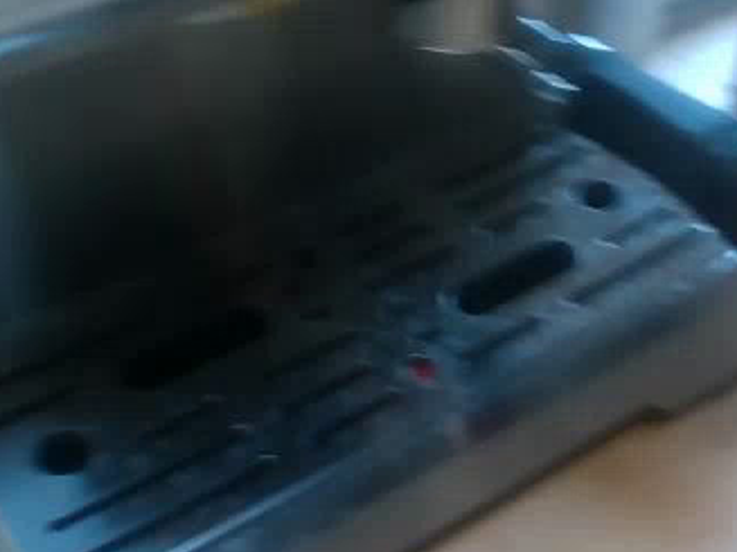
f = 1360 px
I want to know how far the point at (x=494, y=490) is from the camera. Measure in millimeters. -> 453 millimeters
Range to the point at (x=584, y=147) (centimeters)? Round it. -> 54 centimeters
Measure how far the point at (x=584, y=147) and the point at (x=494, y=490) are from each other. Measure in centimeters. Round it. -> 16 centimeters
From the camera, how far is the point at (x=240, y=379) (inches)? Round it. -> 17 inches
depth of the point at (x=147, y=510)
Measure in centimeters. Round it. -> 40 centimeters
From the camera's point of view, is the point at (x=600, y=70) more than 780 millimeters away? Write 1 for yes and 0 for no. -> 0
